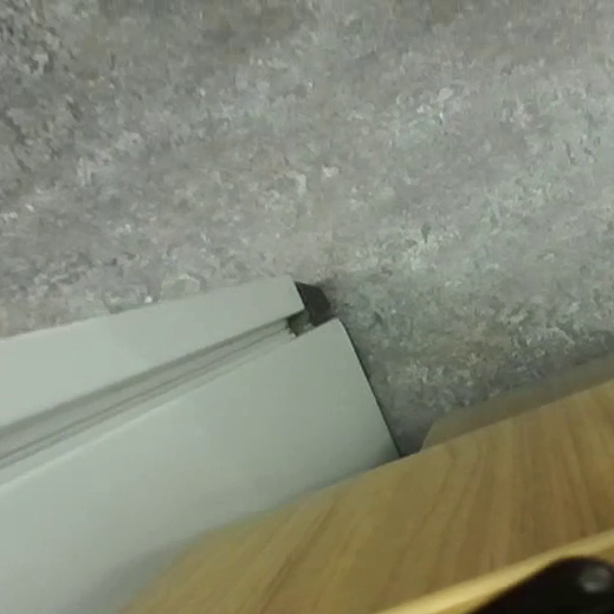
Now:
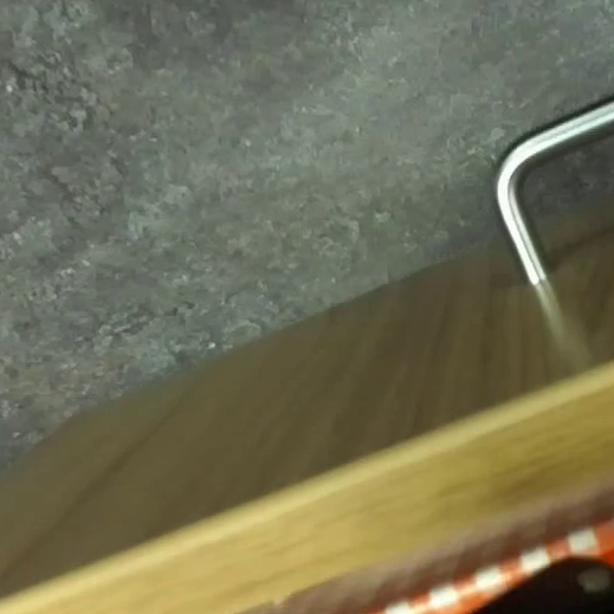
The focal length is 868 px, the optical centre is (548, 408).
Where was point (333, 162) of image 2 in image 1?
[289, 116]
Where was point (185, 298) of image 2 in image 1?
[130, 250]
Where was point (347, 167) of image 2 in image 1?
[302, 121]
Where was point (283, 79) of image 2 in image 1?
[246, 33]
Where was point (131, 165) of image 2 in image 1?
[90, 112]
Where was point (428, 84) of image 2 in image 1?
[386, 42]
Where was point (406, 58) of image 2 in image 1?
[365, 17]
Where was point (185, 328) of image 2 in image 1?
[128, 281]
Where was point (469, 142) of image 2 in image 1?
[423, 100]
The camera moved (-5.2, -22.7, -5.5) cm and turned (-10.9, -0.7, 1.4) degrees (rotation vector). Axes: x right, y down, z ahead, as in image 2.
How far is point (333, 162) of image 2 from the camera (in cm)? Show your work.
Same point in image 1: (289, 116)
Lens distortion: small
Corrected for the turn = (289, 116) rotated by (10.9, 0.7, -1.4) degrees = (269, -74)
Parallax in y = -74 - 162 = -236 px
Pixels from centre = -74 - 408 = -482 px
Depth = (focal length × move down - pixels from centre × move ahead) / parallax = (868 × (-22.7) - (-482) × (-5.5)) / (-236) = (-19703.6 - 2651) / (-236) = -22354.6 / (-236) = 94.7 cm
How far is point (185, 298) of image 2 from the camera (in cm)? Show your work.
Same point in image 1: (130, 250)
Lens distortion: small
Corrected for the turn = (130, 250) rotated by (10.9, 0.7, -1.4) degrees = (115, 84)
Parallax in y = 84 - 298 = -214 px
Pixels from centre = 84 - 408 = -324 px
Depth = (focal length × move down - pixels from centre × move ahead) / parallax = (868 × (-22.7) - (-324) × (-5.5)) / (-214) = (-19703.6 - 1782) / (-214) = -21485.6 / (-214) = 100.4 cm
